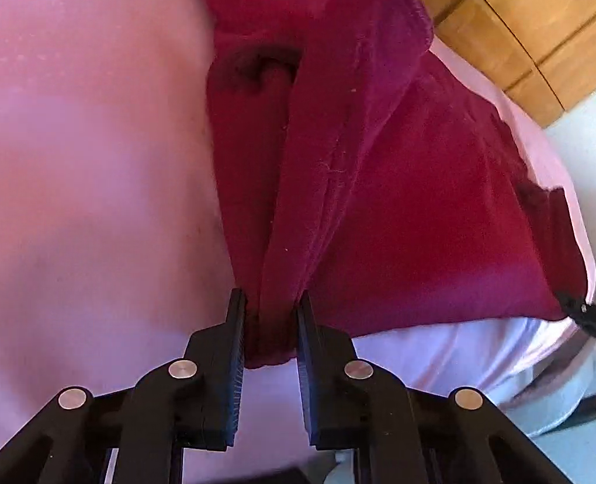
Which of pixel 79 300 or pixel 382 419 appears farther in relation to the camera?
pixel 79 300

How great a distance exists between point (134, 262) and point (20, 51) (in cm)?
11.0

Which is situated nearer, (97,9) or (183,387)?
(183,387)

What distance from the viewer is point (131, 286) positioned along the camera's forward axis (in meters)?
0.11

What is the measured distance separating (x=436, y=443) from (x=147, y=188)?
0.12 m

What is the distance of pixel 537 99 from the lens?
2.840ft

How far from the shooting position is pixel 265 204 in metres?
0.14

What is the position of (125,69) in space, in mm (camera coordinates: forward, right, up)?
(136, -78, 78)

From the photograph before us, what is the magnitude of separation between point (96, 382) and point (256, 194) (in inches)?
3.60

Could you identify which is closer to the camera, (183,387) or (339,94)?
(183,387)

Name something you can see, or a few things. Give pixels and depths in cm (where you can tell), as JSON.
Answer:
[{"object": "pink bedsheet", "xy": [7, 115], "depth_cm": 9.3}, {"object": "dark red fleece garment", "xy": [417, 204]}]

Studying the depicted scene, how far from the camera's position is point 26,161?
0.09 m

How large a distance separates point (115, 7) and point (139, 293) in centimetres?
15.8

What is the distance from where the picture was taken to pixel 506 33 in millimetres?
638

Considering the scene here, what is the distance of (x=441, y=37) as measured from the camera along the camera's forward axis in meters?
0.65

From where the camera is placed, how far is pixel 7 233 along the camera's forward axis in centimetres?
8.3

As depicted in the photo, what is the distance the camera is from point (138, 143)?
0.13 meters

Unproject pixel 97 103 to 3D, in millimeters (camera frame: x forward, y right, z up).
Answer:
(120, -81, 55)
